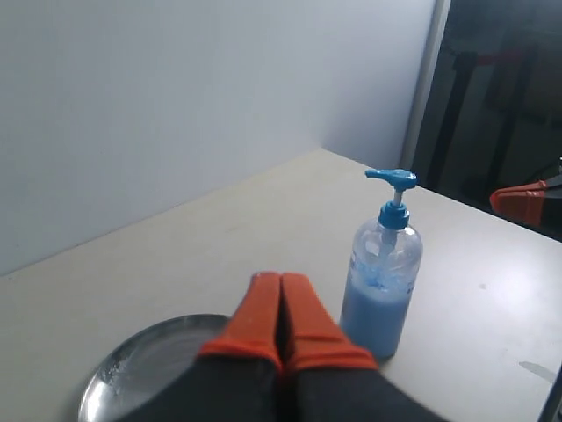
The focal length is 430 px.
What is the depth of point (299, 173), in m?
1.07
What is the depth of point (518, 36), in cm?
219.8
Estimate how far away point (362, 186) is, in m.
1.03
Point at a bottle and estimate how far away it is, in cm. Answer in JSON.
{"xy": [387, 251], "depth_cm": 52.2}
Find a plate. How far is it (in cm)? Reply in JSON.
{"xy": [156, 355], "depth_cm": 56.6}
